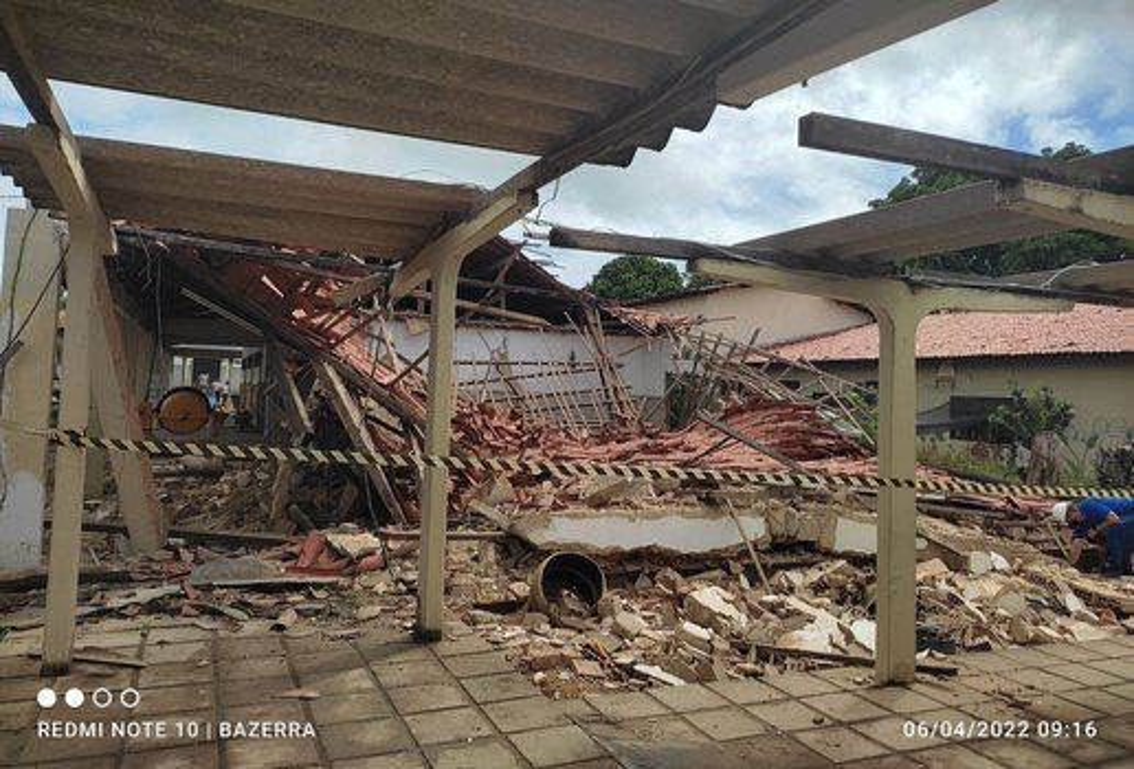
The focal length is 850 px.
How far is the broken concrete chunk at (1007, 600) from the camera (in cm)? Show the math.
Edges: (996, 594), (1026, 610)
Actual span ≈ 29.7 cm
Span in the image = √((1026 − 996)² + (610 − 594)²) = 34 px
Distance = focal length × actual span ÷ span in the image = 850 × 29.7 ÷ 34 = 742.5 cm
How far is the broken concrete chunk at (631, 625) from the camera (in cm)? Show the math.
Edges: (611, 625), (646, 625)
Actual span ≈ 26.1 cm
Span in the image = 646 − 611 = 35 px
Distance = focal length × actual span ÷ span in the image = 850 × 26.1 ÷ 35 = 633.9 cm
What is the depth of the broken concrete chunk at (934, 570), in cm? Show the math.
Edges: (915, 578), (953, 572)
Actual span ≈ 38.1 cm
Span in the image = √((953 − 915)² + (578 − 572)²) = 38 px
Distance = focal length × actual span ÷ span in the image = 850 × 38.1 ÷ 38 = 852.2 cm
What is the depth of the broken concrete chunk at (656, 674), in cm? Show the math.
Edges: (636, 663), (679, 686)
Actual span ≈ 30.1 cm
Span in the image = √((679 − 636)² + (686 − 663)²) = 49 px
Distance = focal length × actual span ÷ span in the image = 850 × 30.1 ÷ 49 = 522.1 cm
